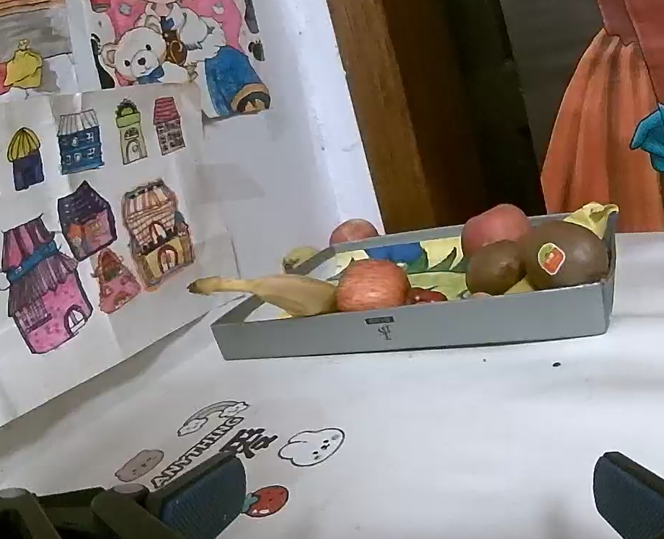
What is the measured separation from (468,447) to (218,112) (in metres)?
0.500

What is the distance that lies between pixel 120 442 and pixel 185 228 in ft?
0.824

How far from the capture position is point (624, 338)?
31.6 cm

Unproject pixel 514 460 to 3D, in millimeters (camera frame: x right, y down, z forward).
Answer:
(88, 93, 241)

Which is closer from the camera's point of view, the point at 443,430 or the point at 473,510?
the point at 473,510

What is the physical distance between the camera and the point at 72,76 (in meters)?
0.466

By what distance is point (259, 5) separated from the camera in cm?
68.3

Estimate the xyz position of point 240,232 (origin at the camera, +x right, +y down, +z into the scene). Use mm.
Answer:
(-110, -45, 639)

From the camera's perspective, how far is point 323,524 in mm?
239

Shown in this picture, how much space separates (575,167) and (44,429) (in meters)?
0.810

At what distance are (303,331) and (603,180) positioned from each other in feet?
1.955

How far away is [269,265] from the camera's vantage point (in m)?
0.676

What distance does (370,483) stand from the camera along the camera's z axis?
26.1cm

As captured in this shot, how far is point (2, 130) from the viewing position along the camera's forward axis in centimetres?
39.9

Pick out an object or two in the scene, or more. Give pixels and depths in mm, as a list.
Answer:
- red apple [373,286]: 416 mm
- pale yellow banana [276,292]: 420 mm
- red sticker [550,261]: 336 mm

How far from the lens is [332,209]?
0.785 metres

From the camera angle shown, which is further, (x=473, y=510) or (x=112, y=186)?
(x=112, y=186)

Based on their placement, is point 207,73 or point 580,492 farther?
point 207,73
